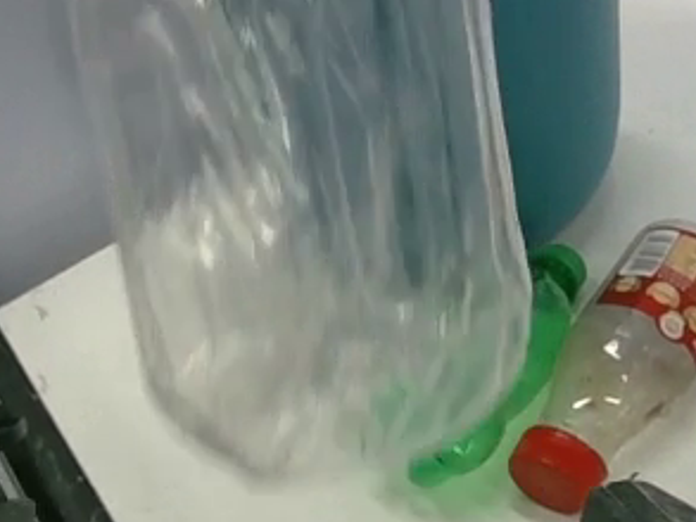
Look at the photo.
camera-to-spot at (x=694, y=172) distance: 61 cm.
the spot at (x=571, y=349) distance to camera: 47 cm.
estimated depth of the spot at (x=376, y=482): 49 cm.
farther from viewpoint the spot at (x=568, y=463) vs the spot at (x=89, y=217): The spot at (x=89, y=217).
